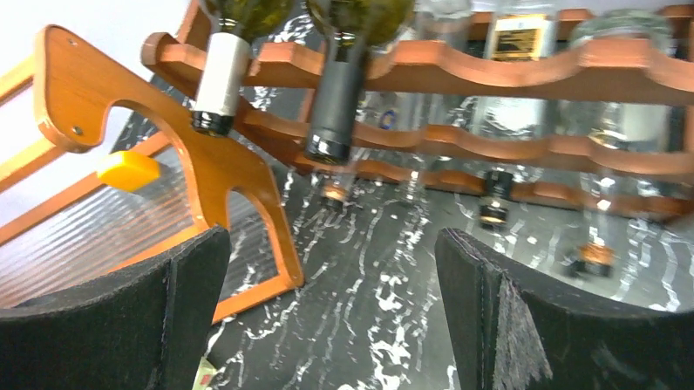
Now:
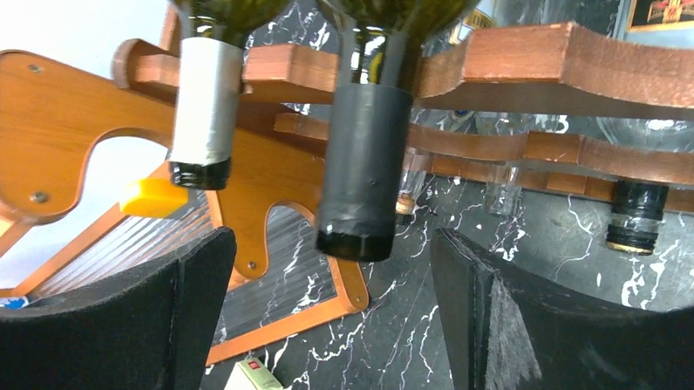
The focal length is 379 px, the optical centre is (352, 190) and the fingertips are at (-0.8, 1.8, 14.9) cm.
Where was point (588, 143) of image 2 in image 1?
[461, 132]
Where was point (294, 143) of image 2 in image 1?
[254, 139]
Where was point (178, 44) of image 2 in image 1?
[203, 38]
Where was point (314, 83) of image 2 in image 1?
[306, 67]
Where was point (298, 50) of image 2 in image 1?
[297, 46]
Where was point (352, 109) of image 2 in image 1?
[334, 75]
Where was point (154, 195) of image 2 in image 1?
[134, 165]
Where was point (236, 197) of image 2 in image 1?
[207, 173]
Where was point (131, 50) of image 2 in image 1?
[160, 39]
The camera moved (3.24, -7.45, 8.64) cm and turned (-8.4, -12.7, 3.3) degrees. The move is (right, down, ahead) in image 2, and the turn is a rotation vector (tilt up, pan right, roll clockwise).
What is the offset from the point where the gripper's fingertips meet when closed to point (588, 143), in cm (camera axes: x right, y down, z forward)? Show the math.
Same point in image 1: (461, 132)
Lens distortion: small
Corrected for the turn = (461, 132) rotated by (8.4, 12.7, -3.3) degrees = (560, 55)
Shift in y = 55 - 143 = -88 px
Pixels from centre = 55 - 190 = -135 px
Depth = (focal length * move down - pixels from centre * move ahead) / shift = (379 * (-7.45) - (-135) * 8.64) / (-88) = (-2823.55 - (-1166.4)) / (-88) = -1657.15 / (-88) = 18.8 cm
Right of the camera = (x - centre x) * depth / focal length = (588 - 352) * 18.8 / 379 = 11.7 cm
Down from the camera = (y - centre y) * depth / focal length = (143 - 190) * 18.8 / 379 = -2.3 cm
From the fingertips = (right, down, depth) - fingertips = (11.7, -2.3, 18.8) - (-0.8, 1.8, 14.9) = (12.5, -4.1, 3.9) cm
Between the fingers? no
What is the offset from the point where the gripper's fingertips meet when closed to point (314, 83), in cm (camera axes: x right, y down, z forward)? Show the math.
Same point in image 1: (306, 67)
Lens distortion: small
Corrected for the turn = (306, 67) rotated by (8.4, 12.7, -3.3) degrees = (381, 3)
Shift in y = 3 - 83 = -80 px
Pixels from centre = 3 - 190 = -187 px
Depth = (focal length * move down - pixels from centre * move ahead) / shift = (379 * (-7.45) - (-187) * 8.64) / (-80) = (-2823.55 - (-1615.68)) / (-80) = -1207.87 / (-80) = 15.1 cm
Right of the camera = (x - centre x) * depth / focal length = (314 - 352) * 15.1 / 379 = -1.5 cm
Down from the camera = (y - centre y) * depth / focal length = (83 - 190) * 15.1 / 379 = -4.3 cm
From the fingertips = (right, down, depth) - fingertips = (-1.5, -4.3, 15.1) - (-0.8, 1.8, 14.9) = (-0.7, -6.1, 0.2) cm
Between the fingers? no
